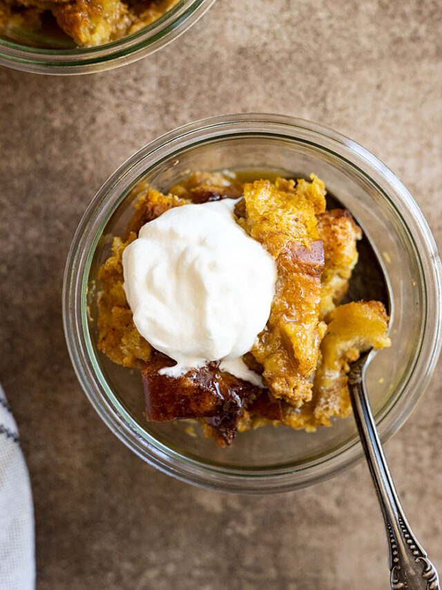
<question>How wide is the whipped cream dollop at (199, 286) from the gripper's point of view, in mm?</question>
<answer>Just about 38 mm.</answer>
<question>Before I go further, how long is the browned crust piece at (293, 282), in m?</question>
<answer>That's around 0.056 m.</answer>
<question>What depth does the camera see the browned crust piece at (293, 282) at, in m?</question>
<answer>Looks like 0.222 m.</answer>
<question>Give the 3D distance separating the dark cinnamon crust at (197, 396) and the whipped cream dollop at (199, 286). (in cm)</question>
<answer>My estimate is 2.9 cm.</answer>
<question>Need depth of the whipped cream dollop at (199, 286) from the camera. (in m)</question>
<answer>The camera is 0.218 m from the whipped cream dollop at (199, 286).</answer>
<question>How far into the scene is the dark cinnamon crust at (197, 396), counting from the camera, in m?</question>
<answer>Close to 0.224 m.</answer>
